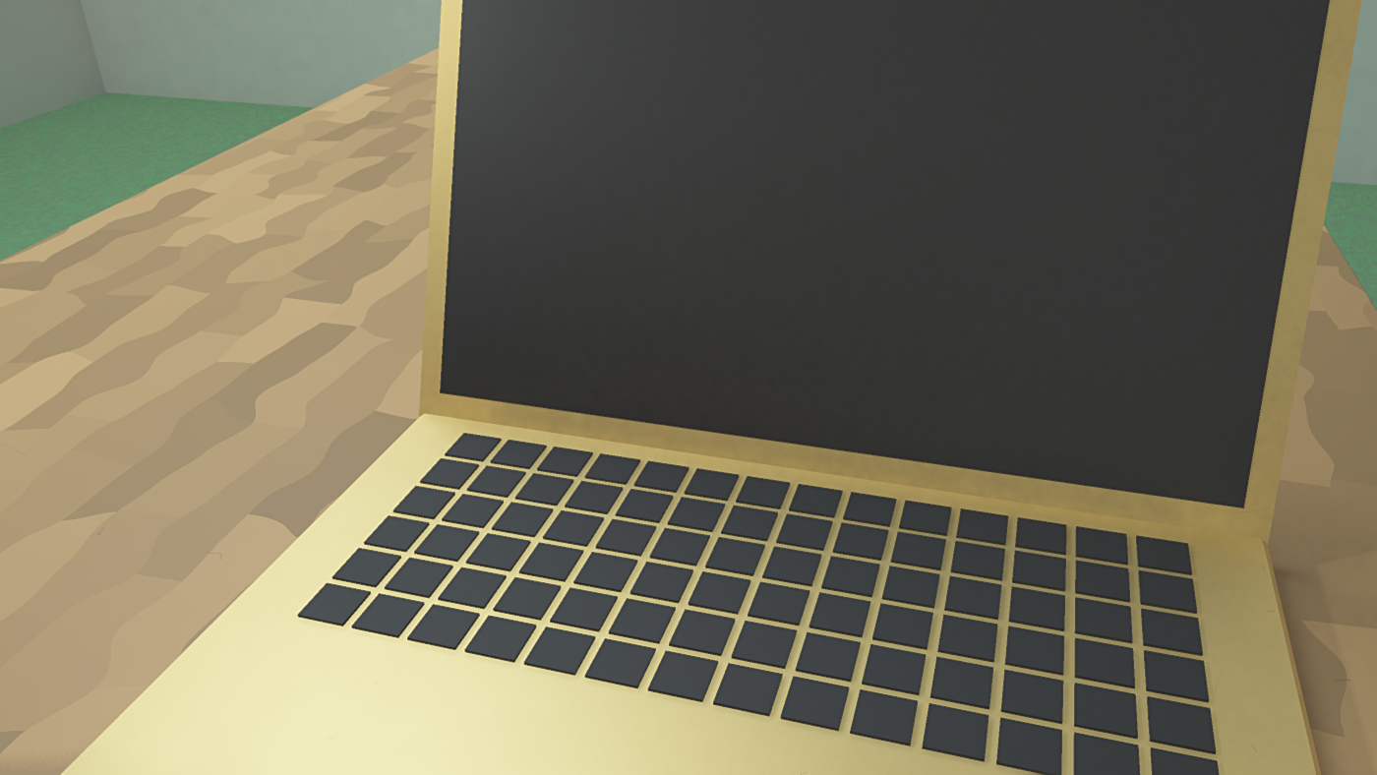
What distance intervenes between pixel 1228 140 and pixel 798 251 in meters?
0.144

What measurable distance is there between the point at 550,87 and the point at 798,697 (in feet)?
0.793

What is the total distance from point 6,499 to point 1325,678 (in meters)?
0.459

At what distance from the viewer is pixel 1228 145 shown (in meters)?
0.356

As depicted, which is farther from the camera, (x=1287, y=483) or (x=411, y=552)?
(x=1287, y=483)

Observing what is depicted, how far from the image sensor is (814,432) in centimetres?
40.5

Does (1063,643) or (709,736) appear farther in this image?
(1063,643)

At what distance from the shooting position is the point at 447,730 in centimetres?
30.1

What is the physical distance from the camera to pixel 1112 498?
380 millimetres

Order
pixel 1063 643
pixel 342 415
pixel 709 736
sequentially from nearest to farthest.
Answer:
pixel 709 736
pixel 1063 643
pixel 342 415

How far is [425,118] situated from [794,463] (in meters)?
0.580

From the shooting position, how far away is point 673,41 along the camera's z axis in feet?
1.323

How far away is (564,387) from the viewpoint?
0.431m

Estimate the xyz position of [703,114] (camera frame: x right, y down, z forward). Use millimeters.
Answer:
(6, -99, 403)

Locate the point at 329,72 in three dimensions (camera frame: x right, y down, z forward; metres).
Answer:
(-1.240, -1.087, 3.843)

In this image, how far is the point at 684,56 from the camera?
1.321 ft

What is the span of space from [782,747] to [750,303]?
0.169m

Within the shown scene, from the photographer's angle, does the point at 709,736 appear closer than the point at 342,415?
Yes

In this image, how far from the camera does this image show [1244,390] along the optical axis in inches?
14.31

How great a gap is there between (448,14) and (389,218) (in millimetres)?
273

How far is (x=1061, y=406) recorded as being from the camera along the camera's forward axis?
38.0cm

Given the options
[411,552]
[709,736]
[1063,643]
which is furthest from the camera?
[411,552]

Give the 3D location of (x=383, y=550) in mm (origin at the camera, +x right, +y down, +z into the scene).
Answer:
(-102, 54, 372)
